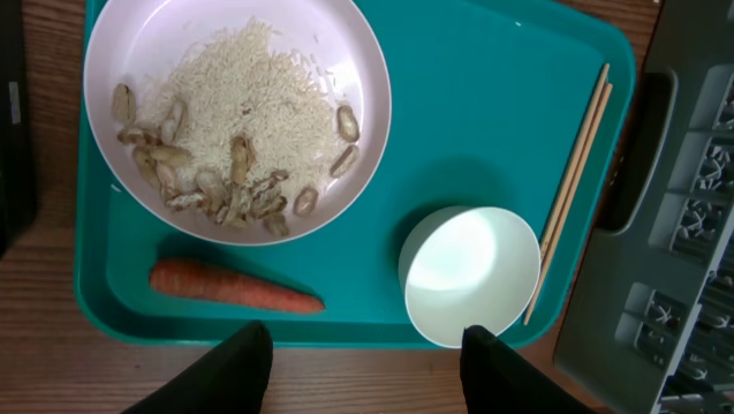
Find which of pixel x=395, y=354 and pixel x=402, y=99 lies farther from the camera.
Answer: pixel x=395, y=354
Which is the far one, pixel x=411, y=390 or pixel x=235, y=207?
Answer: pixel x=411, y=390
How much distance separates the camera from pixel x=164, y=232? Roughly is fine.
Answer: 0.26 metres
how far is pixel x=411, y=390 from pixel x=164, y=232 in real life
Roughly is fine.
Answer: 0.27 metres
